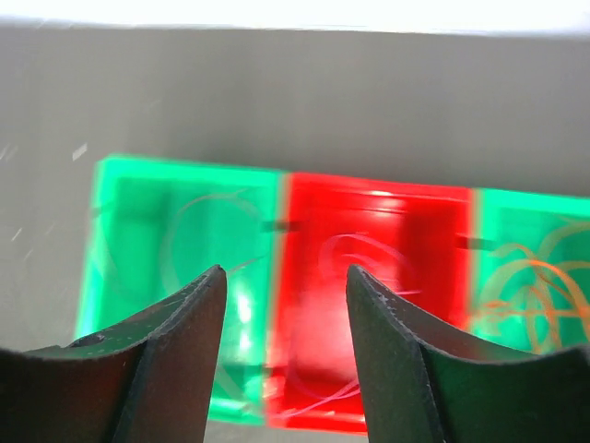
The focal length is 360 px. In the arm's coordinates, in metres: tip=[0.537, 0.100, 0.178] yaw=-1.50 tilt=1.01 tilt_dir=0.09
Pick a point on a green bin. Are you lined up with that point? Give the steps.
Green bin: at (111, 240)
Going straight down, the gripper lands at: (291, 273)
Gap right in the picture ≈ -0.121 m
Gap up in the picture ≈ 0.022 m
Picture right, in the arm's axes = (cos(yaw), sin(yaw)) = (cos(-1.50), sin(-1.50)) = (0.071, -0.997)
Picture up, in the arm's axes = (-sin(yaw), cos(yaw)) = (0.997, 0.071)
Move = gap right × picture right + gap up × picture up = -0.121 × (0.071, -0.997) + 0.022 × (0.997, 0.071) = (0.013, 0.122) m
Goal = tip + move = (0.537, 0.100) + (0.013, 0.122) = (0.550, 0.222) m
Distance to move = √(0.013² + 0.122²) = 0.123 m
Lined up (within 0.02 m)? 0.123 ≥ 0.02, so no
